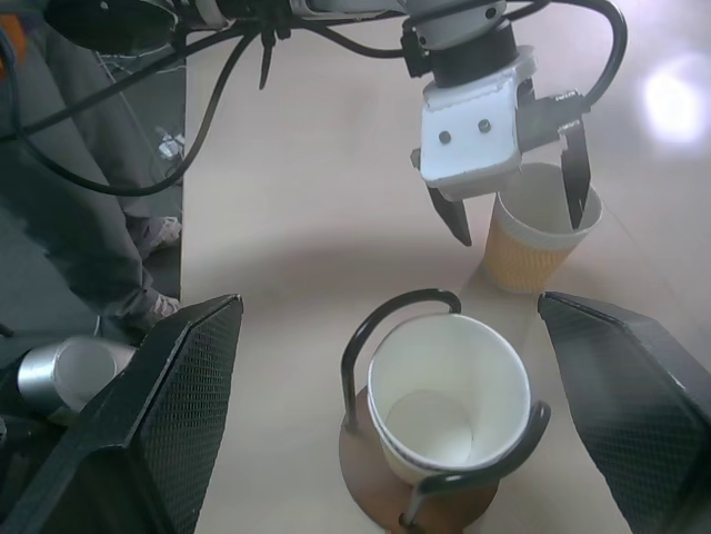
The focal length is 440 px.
The range from the camera to the spot at x=119, y=299 is 1.085 metres.
The range from the camera to the spot at x=231, y=187 is 0.438 metres.
The range from the camera to the spot at x=468, y=386 is 0.263 metres.
The range from the camera to the spot at x=190, y=269 is 0.379 metres.
